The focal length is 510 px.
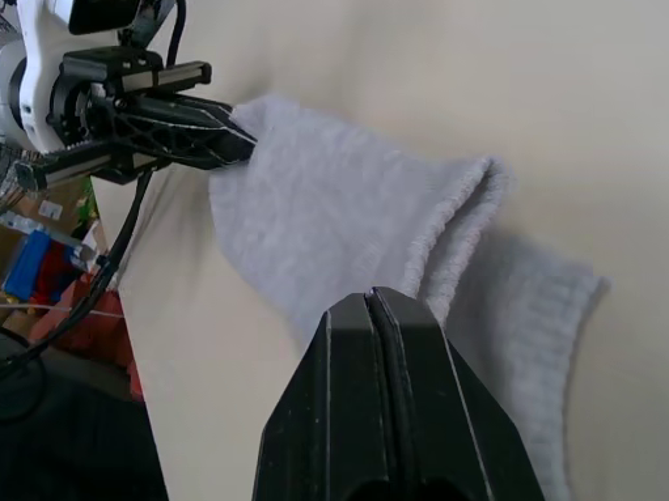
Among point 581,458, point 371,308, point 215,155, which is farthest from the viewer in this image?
point 215,155

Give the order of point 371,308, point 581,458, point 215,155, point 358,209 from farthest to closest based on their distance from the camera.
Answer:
point 215,155 → point 358,209 → point 581,458 → point 371,308

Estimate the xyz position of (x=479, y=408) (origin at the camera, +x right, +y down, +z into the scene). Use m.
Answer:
(0.018, 0.020, 0.064)

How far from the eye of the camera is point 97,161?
0.864 feet

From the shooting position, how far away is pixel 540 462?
125 millimetres

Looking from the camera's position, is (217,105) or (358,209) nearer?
(358,209)

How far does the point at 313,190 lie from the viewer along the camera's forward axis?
0.202m

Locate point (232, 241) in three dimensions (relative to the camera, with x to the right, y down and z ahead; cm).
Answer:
(-4.8, -0.4, 24.2)

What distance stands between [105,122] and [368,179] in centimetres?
15.9

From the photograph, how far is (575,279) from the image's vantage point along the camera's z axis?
5.39 inches

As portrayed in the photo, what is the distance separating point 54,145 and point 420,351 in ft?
0.907

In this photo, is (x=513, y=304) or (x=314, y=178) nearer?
(x=513, y=304)

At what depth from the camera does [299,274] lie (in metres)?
0.194

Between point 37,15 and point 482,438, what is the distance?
28.6cm

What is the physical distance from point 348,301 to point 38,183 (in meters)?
0.204

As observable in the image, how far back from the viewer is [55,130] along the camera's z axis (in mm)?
276

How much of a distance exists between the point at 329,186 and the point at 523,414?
10.6 cm

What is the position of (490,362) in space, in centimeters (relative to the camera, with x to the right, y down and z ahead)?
(4.2, 3.0, 13.8)

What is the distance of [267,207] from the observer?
0.738 feet

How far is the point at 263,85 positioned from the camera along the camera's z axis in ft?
1.171

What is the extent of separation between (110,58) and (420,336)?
24.7cm

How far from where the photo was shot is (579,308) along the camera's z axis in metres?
0.133
